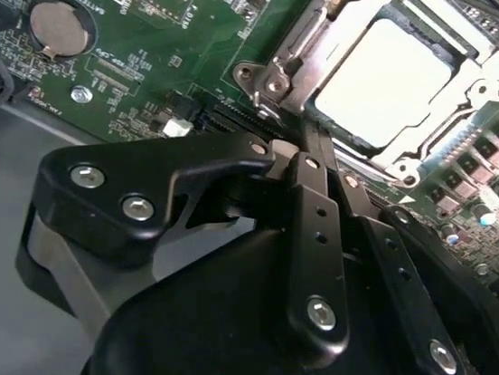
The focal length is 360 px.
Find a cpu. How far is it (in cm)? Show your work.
Pixel: (383, 81)
Edge pixels: (351, 133), (420, 42)
Size in pixels = sqrt((420 - 351)**2 + (133 - 42)**2) = 114 px
Physical size ~ 4.4 cm
Distance from the camera = focal length * physical size / size in pixels = 360 * 4.4 / 114 = 13.9 cm
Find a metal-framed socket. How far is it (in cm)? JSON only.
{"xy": [287, 59], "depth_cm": 13.9}
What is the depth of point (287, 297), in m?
0.06
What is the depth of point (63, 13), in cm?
12.9
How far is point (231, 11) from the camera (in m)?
0.14
